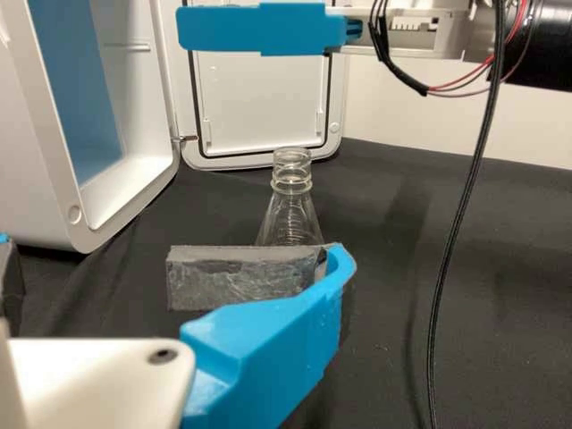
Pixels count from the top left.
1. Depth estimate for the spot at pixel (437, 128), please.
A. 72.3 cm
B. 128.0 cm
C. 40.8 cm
A
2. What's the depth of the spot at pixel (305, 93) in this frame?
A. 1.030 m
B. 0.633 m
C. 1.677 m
B
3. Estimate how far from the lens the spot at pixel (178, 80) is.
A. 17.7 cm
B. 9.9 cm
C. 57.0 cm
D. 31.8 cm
C
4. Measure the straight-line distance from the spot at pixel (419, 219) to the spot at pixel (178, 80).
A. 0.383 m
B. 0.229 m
A
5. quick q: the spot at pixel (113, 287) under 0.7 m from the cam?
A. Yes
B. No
A
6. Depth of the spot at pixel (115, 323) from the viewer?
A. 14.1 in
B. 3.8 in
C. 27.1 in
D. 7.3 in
A
